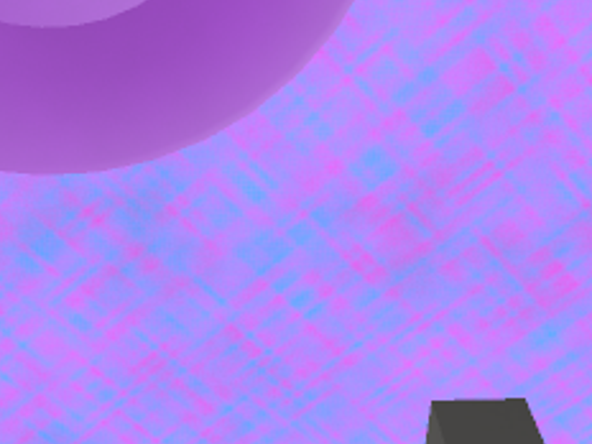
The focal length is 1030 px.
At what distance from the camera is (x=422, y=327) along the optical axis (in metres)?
0.365

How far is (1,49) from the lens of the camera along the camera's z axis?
0.938ft

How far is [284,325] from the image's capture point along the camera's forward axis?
357 millimetres

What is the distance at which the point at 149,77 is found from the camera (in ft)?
0.957

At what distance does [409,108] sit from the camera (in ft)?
1.052

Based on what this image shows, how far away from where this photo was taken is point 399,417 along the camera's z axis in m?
0.385
